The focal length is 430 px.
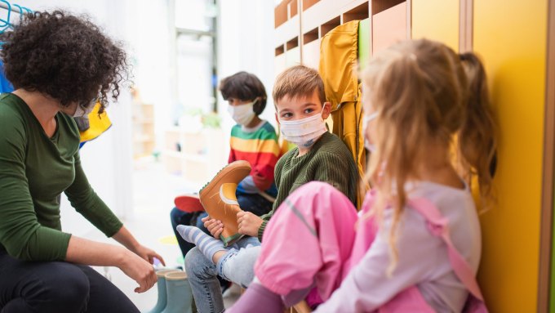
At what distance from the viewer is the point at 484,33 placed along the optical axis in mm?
933

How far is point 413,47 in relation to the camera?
81cm

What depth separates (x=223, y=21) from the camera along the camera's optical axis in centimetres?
383

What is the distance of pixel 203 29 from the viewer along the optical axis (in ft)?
25.7

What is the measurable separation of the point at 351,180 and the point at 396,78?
68cm

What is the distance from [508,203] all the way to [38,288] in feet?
3.74

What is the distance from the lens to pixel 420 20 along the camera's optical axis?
1144mm

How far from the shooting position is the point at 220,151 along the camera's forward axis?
5258mm

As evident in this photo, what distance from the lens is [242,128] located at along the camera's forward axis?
2.25m

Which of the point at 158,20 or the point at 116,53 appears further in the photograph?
the point at 158,20

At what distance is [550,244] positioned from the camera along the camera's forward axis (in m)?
0.83

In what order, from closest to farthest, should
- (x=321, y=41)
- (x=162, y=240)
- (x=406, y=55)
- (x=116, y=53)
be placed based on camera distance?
(x=406, y=55)
(x=116, y=53)
(x=321, y=41)
(x=162, y=240)

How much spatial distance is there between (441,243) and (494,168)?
0.25 metres

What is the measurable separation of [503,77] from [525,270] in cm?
40

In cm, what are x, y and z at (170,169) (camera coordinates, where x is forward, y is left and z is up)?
(665, 166, -20)

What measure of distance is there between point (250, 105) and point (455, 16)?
1290mm

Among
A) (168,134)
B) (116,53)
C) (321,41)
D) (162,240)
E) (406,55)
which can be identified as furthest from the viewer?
(168,134)

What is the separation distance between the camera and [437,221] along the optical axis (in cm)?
77

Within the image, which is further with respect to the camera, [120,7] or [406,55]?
[120,7]

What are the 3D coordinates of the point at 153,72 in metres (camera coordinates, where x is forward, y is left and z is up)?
(7.57, 2.19, 1.48)

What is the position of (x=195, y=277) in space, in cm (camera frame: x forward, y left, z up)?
(147, 28, -41)

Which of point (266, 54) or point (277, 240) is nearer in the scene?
point (277, 240)

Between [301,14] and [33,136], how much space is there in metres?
1.27
